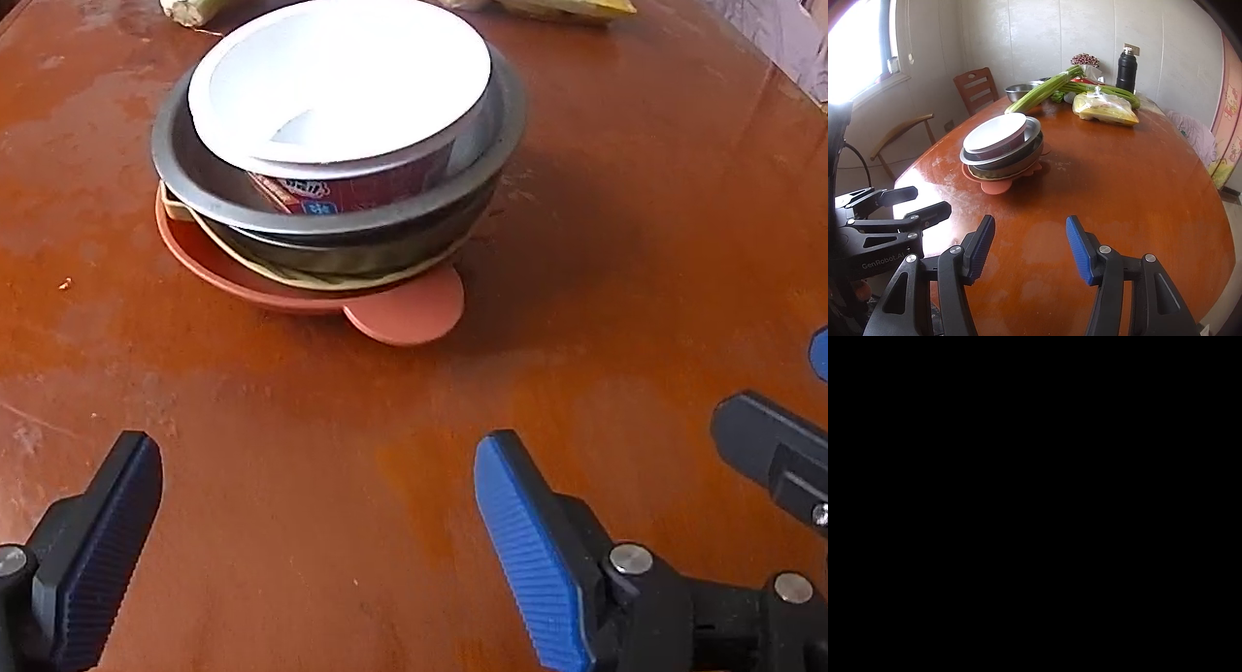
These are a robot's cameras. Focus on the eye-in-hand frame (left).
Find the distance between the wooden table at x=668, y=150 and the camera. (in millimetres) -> 377 millimetres.
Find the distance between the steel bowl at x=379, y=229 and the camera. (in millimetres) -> 181 millimetres.
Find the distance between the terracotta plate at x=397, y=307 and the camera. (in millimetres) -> 208 millimetres.
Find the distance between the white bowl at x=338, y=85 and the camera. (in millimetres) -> 234 millimetres.
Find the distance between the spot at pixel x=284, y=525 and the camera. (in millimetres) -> 183 millimetres.
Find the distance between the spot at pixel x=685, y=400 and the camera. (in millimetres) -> 246 millimetres.
